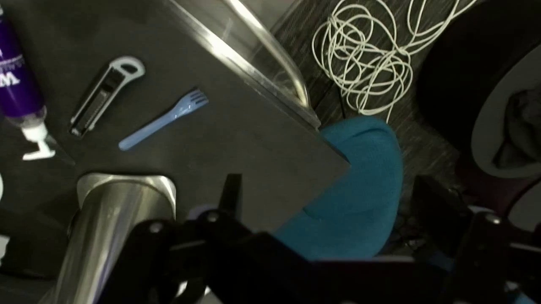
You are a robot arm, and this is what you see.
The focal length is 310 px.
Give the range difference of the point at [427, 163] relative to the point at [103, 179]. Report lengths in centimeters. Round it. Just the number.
126
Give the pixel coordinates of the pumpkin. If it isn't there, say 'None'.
None
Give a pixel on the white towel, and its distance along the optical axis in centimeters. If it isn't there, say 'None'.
None
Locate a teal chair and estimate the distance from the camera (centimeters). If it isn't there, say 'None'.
[365, 181], 121 centimetres
